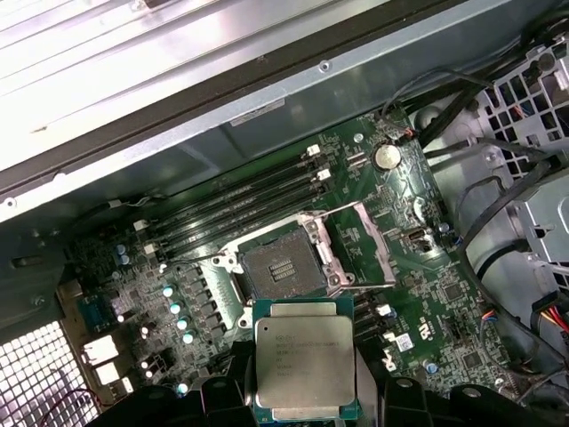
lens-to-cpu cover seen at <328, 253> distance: 282 millimetres.
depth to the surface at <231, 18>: 310 millimetres.
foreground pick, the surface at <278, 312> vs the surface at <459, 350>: The surface at <278, 312>.
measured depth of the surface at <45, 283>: 230 millimetres.
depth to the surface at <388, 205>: 287 millimetres.
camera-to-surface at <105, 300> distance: 292 millimetres.
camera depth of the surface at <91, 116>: 312 millimetres.
